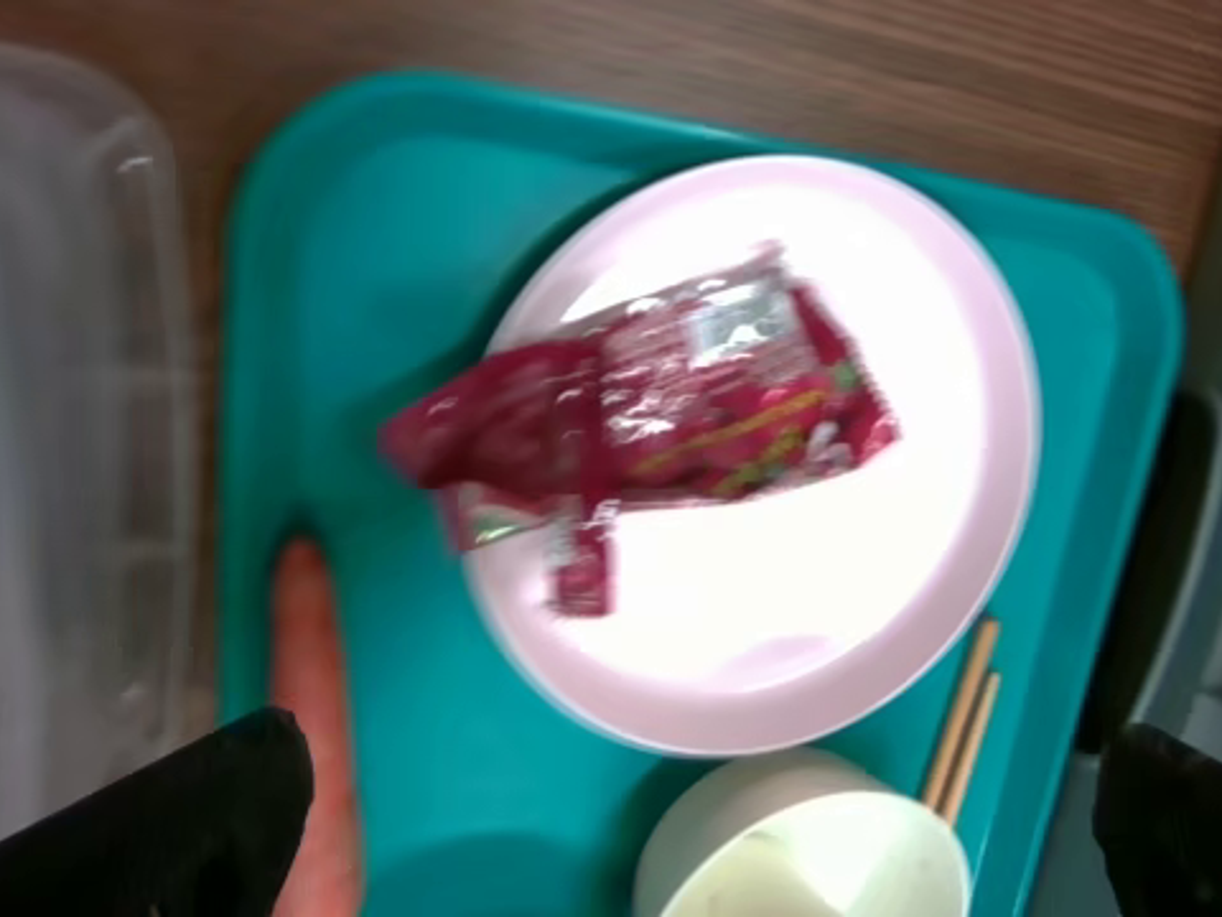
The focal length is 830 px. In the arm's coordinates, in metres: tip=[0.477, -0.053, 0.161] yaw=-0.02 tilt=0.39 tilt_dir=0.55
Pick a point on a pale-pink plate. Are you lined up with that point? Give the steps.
Pale-pink plate: pixel (800, 594)
Spot straight below the gripper: (539, 478)
Offset right in the picture ~ 0.090 m
Offset up in the picture ~ -0.057 m
Picture right, in the arm's axes = (cos(yaw), sin(yaw)) = (cos(-0.02), sin(-0.02)) = (1.000, -0.020)
Picture up, in the arm's axes = (-sin(yaw), cos(yaw)) = (0.020, 1.000)
Move = offset right * picture right + offset up * picture up = 0.090 * (1.000, -0.020) + (-0.057) * (0.020, 1.000) = (0.089, -0.059) m
Target = tip + move = (0.477, -0.053) + (0.089, -0.059) = (0.566, -0.112) m
Distance to move = sqrt(0.089**2 + (-0.059)**2) = 0.107 m
Lined up (within 0.02 m)? 0.107 >= 0.02, so no
